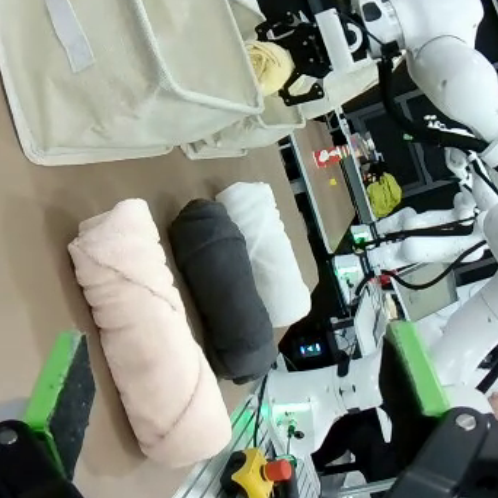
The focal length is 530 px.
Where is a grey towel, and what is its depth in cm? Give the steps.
Pixel: (208, 243)
Opposite edges: (193, 200), (252, 378)
Size in the image = sqrt((252 - 193)^2 + (378 - 200)^2) = 188 px
Actual size: about 20.7 cm
Distance from the camera = focal length * actual size / size in the image = 530 * 20.7 / 188 = 58.4 cm
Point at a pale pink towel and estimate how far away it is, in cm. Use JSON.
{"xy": [166, 382], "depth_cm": 37.9}
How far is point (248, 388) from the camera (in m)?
0.65
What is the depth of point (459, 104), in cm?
63.9
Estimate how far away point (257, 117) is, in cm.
68.2
